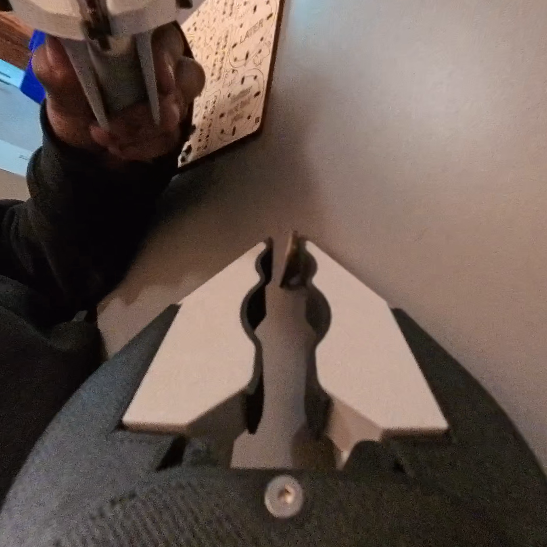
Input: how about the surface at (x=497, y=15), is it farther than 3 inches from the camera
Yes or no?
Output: Yes
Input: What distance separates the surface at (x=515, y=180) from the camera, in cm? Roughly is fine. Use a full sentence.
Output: Measured from the camera, the surface at (x=515, y=180) is 10 centimeters away.
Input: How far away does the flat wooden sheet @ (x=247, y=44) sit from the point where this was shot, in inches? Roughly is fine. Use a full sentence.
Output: Looking through the camera, the flat wooden sheet @ (x=247, y=44) is about 10 inches away.
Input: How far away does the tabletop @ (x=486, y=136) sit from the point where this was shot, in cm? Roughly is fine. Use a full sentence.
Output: The tabletop @ (x=486, y=136) lies at roughly 11 centimeters from the camera.
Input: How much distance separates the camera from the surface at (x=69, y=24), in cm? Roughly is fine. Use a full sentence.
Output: The z-distance from the camera to the surface at (x=69, y=24) is 10 centimeters.
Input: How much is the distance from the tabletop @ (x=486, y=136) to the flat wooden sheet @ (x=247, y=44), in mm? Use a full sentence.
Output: The actual distance between the tabletop @ (x=486, y=136) and the flat wooden sheet @ (x=247, y=44) is close to 203 millimeters.
